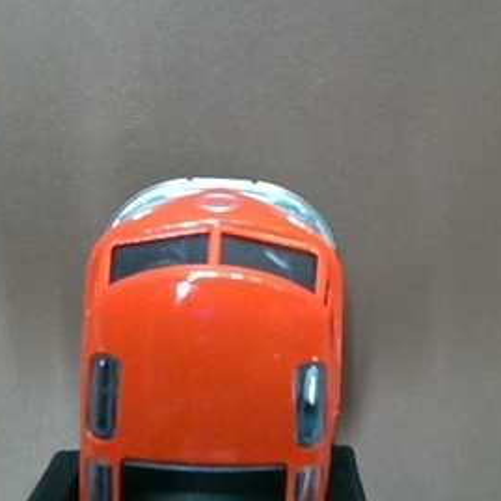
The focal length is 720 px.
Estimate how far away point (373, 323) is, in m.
0.165
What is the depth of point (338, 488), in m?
0.139
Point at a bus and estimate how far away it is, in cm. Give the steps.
Location: (213, 302)
Endpoints: (83, 413), (336, 418)
Size in pixels = √((336 - 83)² + (418 - 413)²) = 253 px
Physical size ≈ 4.3 cm
Depth = focal length · physical size / size in pixels = 720 · 4.3 / 253 = 12.2 cm
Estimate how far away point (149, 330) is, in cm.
11.8
